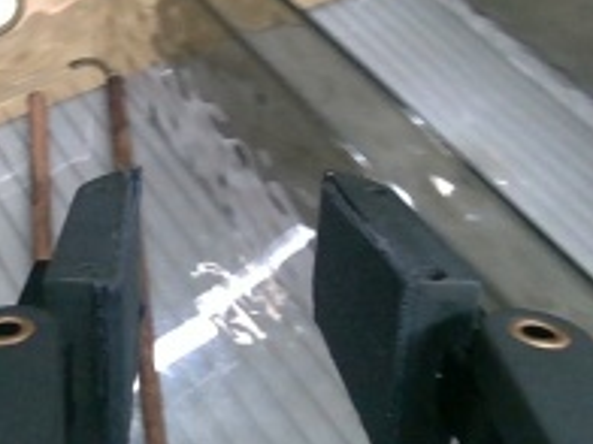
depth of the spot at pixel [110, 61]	26.3 centimetres
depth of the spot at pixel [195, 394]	20.4 centimetres
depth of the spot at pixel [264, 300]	22.8 centimetres
